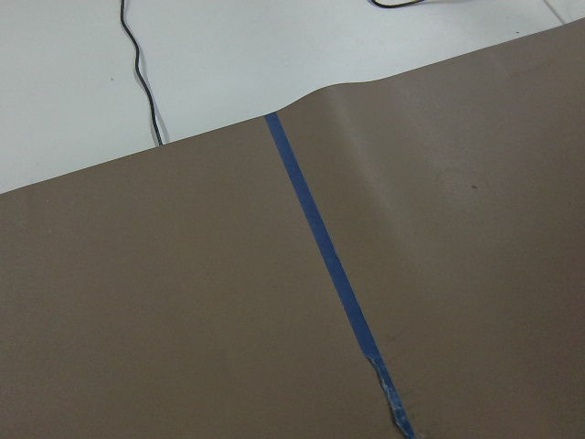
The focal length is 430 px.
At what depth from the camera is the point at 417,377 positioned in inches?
10.43

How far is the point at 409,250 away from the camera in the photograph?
0.978 feet

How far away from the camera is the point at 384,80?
0.358m

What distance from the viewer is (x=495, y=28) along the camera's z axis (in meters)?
0.521

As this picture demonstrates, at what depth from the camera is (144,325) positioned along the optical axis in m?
0.280

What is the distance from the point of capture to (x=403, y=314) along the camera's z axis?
281 millimetres

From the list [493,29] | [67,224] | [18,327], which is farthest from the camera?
[493,29]

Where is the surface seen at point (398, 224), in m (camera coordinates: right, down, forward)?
(0.076, 0.002, 0.306)

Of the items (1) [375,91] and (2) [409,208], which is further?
(1) [375,91]

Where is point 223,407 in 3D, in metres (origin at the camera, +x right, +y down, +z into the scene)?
(-0.042, 0.113, 0.260)

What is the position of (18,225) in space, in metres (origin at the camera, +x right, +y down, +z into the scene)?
(-0.199, 0.002, 0.308)

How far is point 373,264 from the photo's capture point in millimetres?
294

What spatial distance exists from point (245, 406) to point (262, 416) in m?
0.012

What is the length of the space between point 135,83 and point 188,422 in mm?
379

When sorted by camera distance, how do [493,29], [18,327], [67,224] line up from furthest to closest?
1. [493,29]
2. [67,224]
3. [18,327]

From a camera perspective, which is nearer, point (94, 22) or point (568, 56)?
point (568, 56)

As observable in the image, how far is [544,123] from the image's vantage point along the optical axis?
340mm

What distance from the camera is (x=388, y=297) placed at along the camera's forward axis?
0.935ft

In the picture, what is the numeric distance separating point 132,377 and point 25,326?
0.082 meters

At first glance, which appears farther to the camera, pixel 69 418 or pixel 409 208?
pixel 409 208

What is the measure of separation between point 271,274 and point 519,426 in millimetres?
178

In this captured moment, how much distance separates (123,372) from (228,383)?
0.067 m

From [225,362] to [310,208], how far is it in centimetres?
12.1
